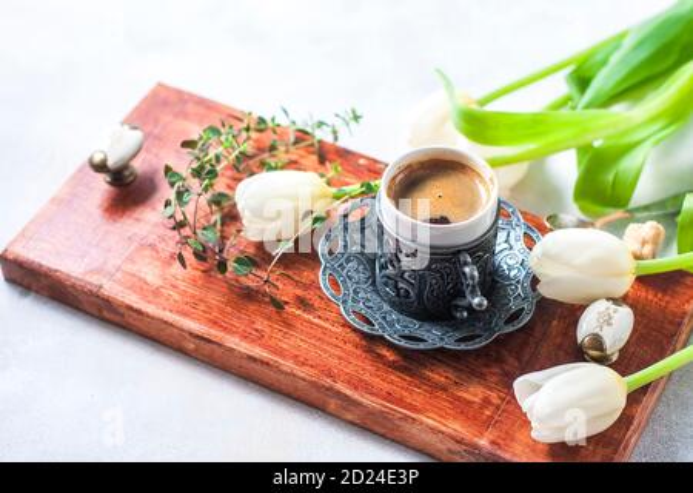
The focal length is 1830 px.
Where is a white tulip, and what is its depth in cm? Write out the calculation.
Pixel: (447, 134)
Opposite edges: (415, 108), (519, 181)
Size in the image = √((519 − 415)² + (181 − 108)²) = 127 px
Actual size ≈ 6.9 cm
Depth = focal length × actual size ÷ size in the image = 1830 × 6.9 ÷ 127 = 99.4 cm
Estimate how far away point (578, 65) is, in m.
1.020
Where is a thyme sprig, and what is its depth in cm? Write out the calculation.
Pixel: (217, 199)
Opposite edges: (180, 265), (351, 108)
Size in the image = √((351 − 180)² + (265 − 108)²) = 232 px
Actual size ≈ 12.4 cm
Depth = focal length × actual size ÷ size in the image = 1830 × 12.4 ÷ 232 = 97.8 cm
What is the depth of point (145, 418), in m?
0.923
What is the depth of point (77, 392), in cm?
93.7
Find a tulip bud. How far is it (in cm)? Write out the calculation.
Pixel: (570, 401)
Opposite edges: (521, 405), (627, 393)
Size in the image = √((627 − 521)² + (405 − 393)²) = 107 px
Actual size ≈ 5.1 cm
Depth = focal length × actual size ÷ size in the image = 1830 × 5.1 ÷ 107 = 87.2 cm
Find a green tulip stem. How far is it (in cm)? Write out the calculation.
Pixel: (547, 71)
Opposite edges: (478, 102), (627, 31)
Size in the image = √((627 − 478)² + (102 − 31)²) = 165 px
Actual size ≈ 9.1 cm
Depth = focal length × actual size ÷ size in the image = 1830 × 9.1 ÷ 165 = 100.9 cm
